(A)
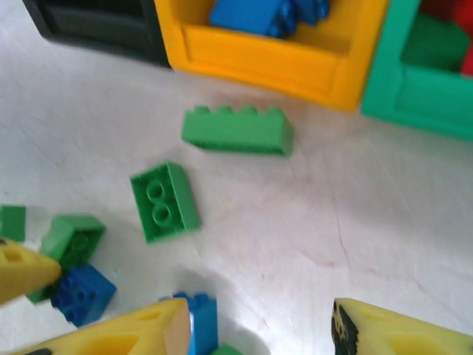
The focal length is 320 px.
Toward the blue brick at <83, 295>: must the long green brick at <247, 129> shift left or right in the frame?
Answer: left
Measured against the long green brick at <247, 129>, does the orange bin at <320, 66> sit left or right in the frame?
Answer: right
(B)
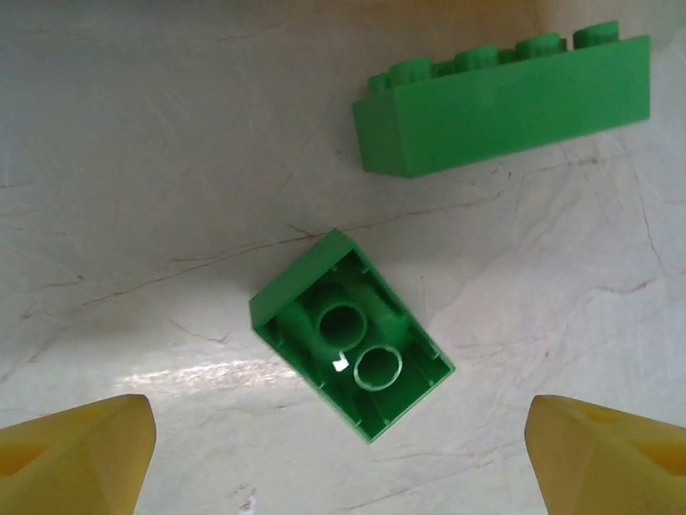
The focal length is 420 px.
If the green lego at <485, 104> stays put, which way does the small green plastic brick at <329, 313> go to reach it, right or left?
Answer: right
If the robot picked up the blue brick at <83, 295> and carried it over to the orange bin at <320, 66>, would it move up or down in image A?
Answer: up
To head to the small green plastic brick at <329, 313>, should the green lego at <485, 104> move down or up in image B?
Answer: down
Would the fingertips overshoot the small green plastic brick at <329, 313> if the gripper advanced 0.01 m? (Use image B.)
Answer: no
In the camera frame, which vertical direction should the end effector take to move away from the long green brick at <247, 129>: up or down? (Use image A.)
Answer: down
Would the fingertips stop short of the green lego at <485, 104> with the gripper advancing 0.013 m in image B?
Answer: yes
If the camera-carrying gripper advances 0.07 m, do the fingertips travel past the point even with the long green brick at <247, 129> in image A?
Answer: no
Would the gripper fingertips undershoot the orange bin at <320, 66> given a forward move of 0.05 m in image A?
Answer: yes
